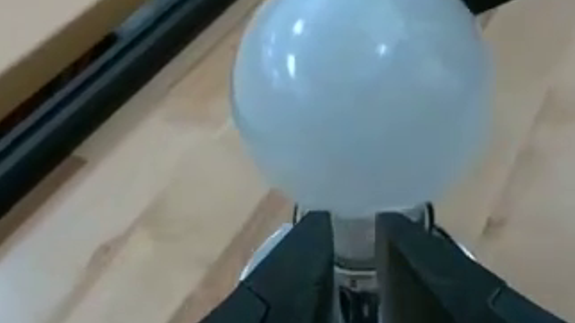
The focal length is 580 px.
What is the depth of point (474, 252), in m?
0.241
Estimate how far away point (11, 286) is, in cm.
24.7
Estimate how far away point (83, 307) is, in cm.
23.8
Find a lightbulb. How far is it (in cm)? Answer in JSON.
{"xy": [361, 68], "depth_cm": 10.2}
